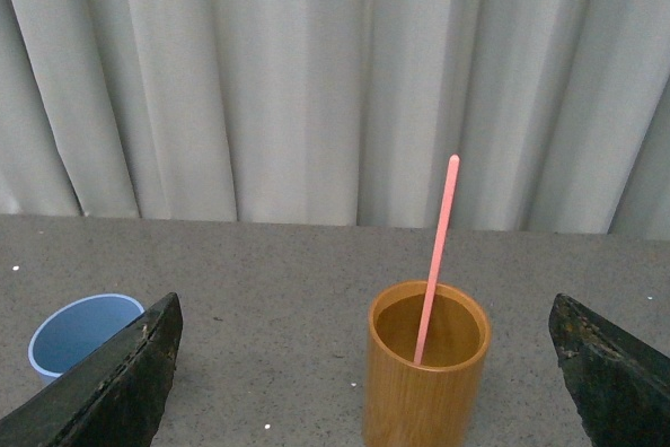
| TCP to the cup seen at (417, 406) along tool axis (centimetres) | 11 |
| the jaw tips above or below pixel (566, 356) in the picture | above |
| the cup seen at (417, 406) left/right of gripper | right |
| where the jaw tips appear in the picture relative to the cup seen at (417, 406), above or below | above |
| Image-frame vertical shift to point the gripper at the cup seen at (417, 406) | down |
